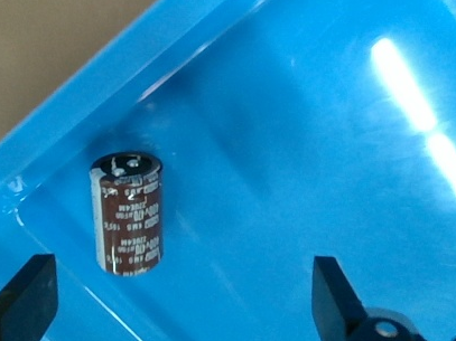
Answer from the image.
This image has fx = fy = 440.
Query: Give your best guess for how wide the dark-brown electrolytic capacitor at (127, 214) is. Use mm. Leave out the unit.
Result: 27
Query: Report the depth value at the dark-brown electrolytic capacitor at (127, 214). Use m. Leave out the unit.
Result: 0.174
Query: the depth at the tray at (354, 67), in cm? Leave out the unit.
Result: 17.3
